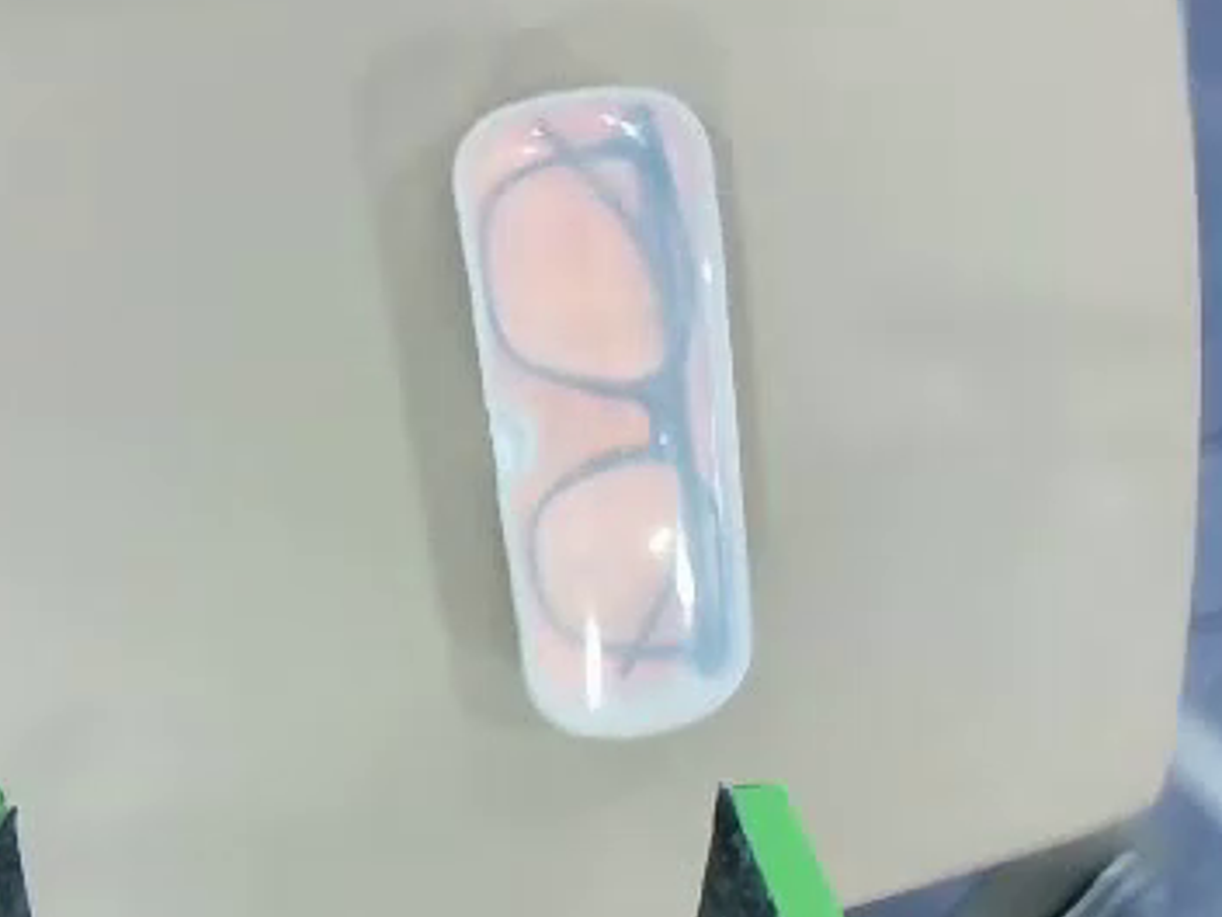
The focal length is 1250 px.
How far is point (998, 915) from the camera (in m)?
1.579
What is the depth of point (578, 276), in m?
0.307
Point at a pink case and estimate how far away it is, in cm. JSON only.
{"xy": [602, 408], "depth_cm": 31.9}
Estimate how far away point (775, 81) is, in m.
0.297
